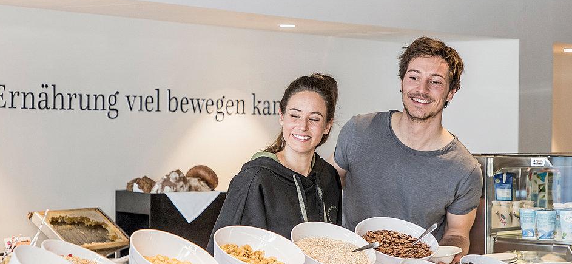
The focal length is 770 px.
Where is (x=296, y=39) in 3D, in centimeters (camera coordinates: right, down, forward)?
(7, -56, 465)

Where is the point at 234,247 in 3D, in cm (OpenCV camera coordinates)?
(-12, 28, 184)

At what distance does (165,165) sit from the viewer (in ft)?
13.7

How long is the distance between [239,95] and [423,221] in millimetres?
2003

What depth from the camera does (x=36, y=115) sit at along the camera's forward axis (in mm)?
3752

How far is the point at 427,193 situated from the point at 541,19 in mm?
2415

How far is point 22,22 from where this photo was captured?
3.66 m

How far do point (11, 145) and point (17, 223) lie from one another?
380 millimetres

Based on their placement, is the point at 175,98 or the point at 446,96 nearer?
the point at 446,96

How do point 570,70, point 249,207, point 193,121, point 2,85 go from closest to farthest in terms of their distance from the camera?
point 249,207 → point 2,85 → point 193,121 → point 570,70

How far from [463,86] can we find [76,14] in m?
2.37

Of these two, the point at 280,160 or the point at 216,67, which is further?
the point at 216,67

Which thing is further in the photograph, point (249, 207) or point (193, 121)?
point (193, 121)

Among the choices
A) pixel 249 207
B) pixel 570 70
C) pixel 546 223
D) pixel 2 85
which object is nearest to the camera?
pixel 249 207

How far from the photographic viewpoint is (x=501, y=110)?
15.1ft

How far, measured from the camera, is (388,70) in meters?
4.92

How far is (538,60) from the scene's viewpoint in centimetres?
464

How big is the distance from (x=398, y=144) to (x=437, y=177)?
190 millimetres

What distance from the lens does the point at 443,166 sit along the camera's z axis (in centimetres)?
271

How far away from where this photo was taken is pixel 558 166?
9.03 feet

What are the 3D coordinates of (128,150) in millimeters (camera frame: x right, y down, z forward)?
(-832, 100, 4060)

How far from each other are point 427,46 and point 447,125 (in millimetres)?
2215

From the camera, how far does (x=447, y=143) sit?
9.07ft
